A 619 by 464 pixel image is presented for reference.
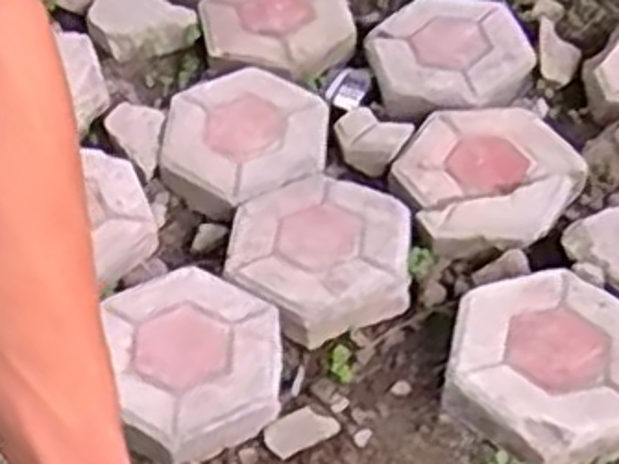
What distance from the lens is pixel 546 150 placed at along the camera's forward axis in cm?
127.0

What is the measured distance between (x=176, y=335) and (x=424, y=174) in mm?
355

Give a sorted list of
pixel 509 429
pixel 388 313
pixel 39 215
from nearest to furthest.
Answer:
pixel 39 215, pixel 509 429, pixel 388 313

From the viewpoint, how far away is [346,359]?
1148 mm

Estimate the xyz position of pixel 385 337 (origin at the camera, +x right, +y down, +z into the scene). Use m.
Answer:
(0.080, 0.112, 1.157)

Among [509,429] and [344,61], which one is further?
[344,61]

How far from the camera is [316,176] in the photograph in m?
1.264

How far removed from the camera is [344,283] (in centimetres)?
114.0

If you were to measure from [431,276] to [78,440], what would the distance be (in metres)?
0.804

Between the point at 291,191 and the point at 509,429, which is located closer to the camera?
the point at 509,429

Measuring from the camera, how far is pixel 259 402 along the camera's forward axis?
3.510ft

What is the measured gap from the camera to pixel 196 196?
127.9cm

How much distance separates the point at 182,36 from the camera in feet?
4.682

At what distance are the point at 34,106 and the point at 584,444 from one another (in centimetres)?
78.2

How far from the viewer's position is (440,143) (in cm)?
129.4

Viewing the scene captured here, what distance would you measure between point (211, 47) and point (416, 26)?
27.0 centimetres

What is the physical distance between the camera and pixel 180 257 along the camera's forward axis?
4.099ft

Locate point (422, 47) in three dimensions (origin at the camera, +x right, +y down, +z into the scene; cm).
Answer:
(14.4, -23.7, 138.6)

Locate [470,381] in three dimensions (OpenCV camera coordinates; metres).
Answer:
(0.155, 0.145, 1.066)

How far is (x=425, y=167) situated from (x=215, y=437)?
415 millimetres

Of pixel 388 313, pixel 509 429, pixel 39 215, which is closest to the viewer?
pixel 39 215

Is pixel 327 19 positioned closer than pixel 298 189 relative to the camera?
No

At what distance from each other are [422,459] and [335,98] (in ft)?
1.619
